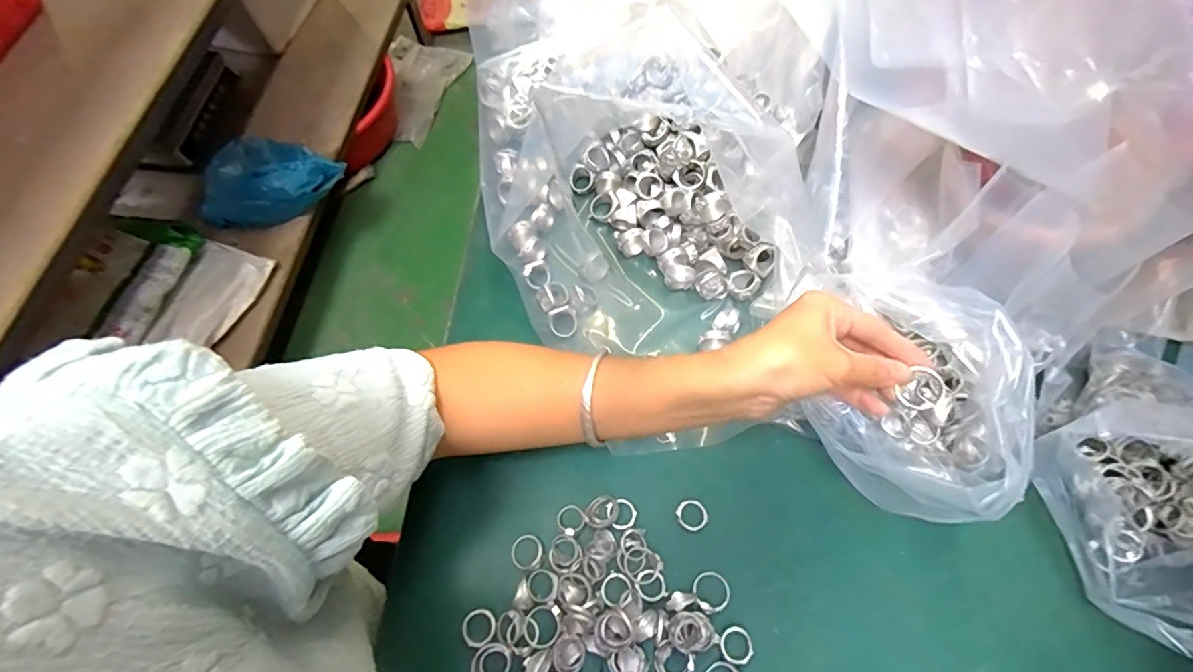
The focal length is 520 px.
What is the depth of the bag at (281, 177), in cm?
111.0
